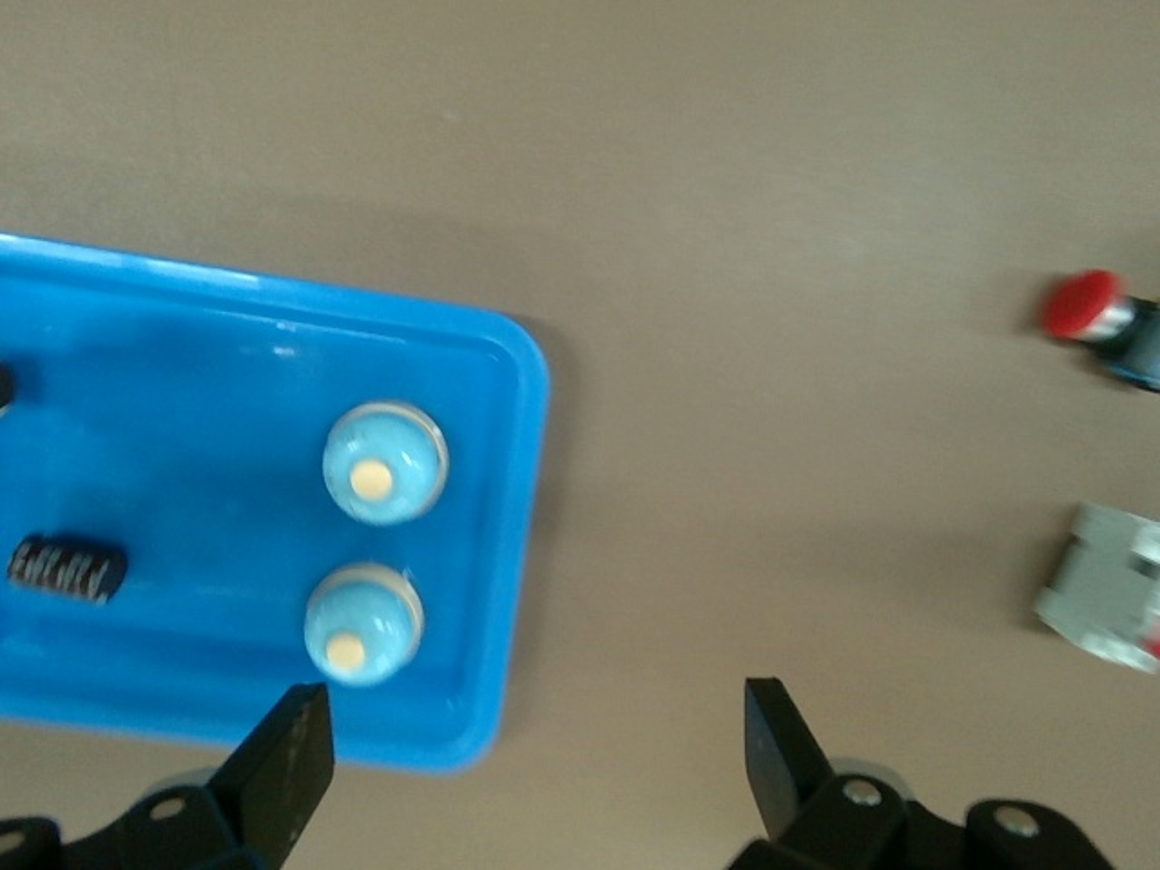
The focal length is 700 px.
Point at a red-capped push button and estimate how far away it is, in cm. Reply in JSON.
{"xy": [1090, 309], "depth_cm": 35.1}
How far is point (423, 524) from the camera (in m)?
0.398
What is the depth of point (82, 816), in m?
0.444
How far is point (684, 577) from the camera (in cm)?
41.2
